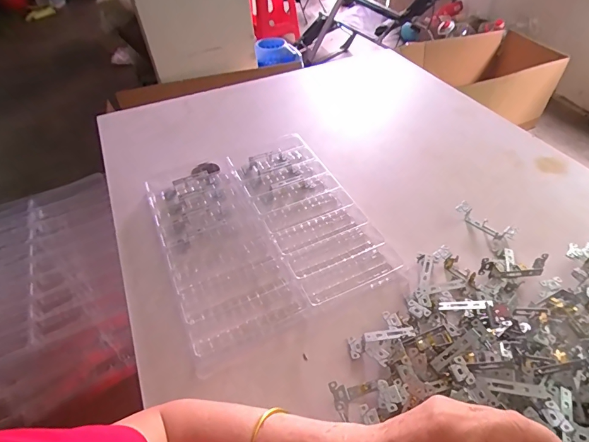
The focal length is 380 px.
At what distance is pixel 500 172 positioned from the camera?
76.6cm

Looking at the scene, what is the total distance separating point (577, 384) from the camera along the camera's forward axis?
44.3cm

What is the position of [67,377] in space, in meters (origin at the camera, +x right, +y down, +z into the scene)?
(-0.394, 0.273, 0.675)

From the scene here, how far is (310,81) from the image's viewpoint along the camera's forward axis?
1.113m

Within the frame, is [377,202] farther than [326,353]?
Yes

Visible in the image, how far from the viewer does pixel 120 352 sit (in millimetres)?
732

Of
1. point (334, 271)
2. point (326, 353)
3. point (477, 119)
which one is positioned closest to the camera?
point (326, 353)

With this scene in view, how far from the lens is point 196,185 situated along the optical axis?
30.55 inches

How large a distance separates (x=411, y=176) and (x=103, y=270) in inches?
25.52

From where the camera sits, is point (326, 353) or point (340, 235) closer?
point (326, 353)

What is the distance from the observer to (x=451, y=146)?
2.832ft

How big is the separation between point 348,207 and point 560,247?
0.371m

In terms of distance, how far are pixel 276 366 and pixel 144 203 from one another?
445mm

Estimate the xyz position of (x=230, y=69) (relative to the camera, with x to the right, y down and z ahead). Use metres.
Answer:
(-0.362, -0.870, 2.183)

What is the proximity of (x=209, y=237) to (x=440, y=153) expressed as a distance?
54.8 cm

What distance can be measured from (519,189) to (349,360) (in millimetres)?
499

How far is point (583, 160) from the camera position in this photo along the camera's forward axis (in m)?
2.017

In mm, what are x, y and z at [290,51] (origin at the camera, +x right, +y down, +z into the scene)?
(-25, -1141, 2533)

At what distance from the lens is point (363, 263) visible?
0.614 metres

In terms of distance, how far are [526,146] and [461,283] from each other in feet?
1.464

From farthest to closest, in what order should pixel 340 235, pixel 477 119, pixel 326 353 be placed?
pixel 477 119, pixel 340 235, pixel 326 353

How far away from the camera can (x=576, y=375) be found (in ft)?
1.464

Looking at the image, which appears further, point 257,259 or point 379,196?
point 379,196
